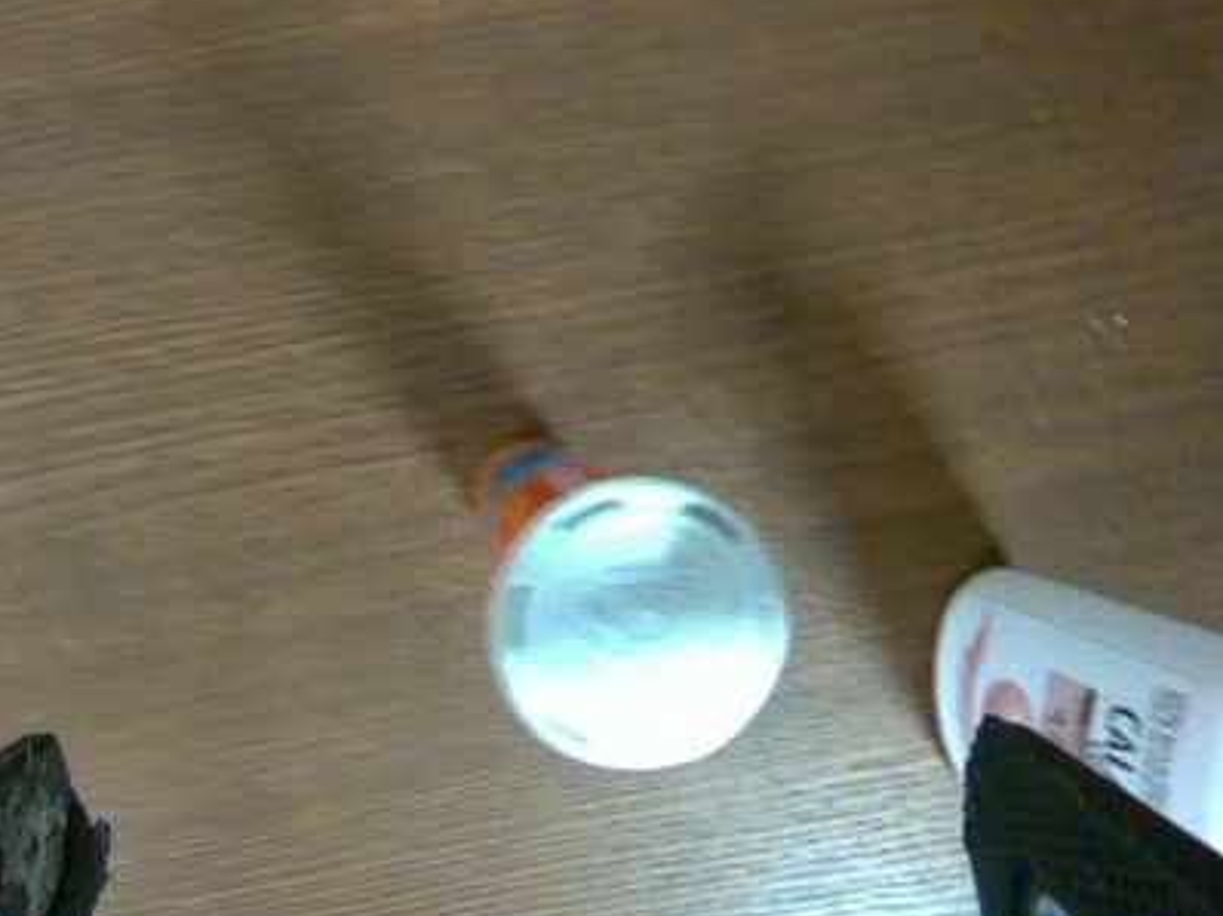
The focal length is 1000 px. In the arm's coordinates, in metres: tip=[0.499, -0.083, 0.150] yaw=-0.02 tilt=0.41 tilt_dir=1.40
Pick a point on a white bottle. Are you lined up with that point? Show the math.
White bottle: at (1187, 711)
Going straight down, the gripper lands at: (442, 552)
Offset right in the image ≈ 0.128 m
Offset up in the image ≈ -0.015 m
Image right, in the arm's axes = (cos(yaw), sin(yaw)) = (cos(-0.02), sin(-0.02)) = (1.000, -0.020)
Image up, in the arm's axes = (-sin(yaw), cos(yaw)) = (0.020, 1.000)
Move = offset right × image right + offset up × image up = 0.128 × (1.000, -0.020) + (-0.015) × (0.020, 1.000) = (0.128, -0.018) m
Target = tip + move = (0.499, -0.083) + (0.128, -0.018) = (0.627, -0.101) m
Length of the move = √(0.128² + (-0.018)²) = 0.129 m
Lined up (within 0.02 m)? 0.129 ≥ 0.02, so no
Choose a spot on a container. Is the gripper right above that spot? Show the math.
Container: at (634, 597)
Going straight down, the gripper lands at: (442, 552)
Offset right in the image ≈ 0.019 m
Offset up in the image ≈ 0.015 m (as if seen from straight overhead; perspective puts the point's pixel below the landing spot)
Image right, in the arm's axes = (cos(yaw), sin(yaw)) = (cos(-0.02), sin(-0.02)) = (1.000, -0.020)
Image up, in the arm's axes = (-sin(yaw), cos(yaw)) = (0.020, 1.000)
Move = offset right × image right + offset up × image up = 0.019 × (1.000, -0.020) + 0.015 × (0.020, 1.000) = (0.019, 0.015) m
Target = tip + move = (0.499, -0.083) + (0.019, 0.015) = (0.518, -0.068) m
Length of the move = √(0.019² + 0.015²) = 0.024 m
Lined up (within 0.02 m)? 0.024 ≥ 0.02, so no
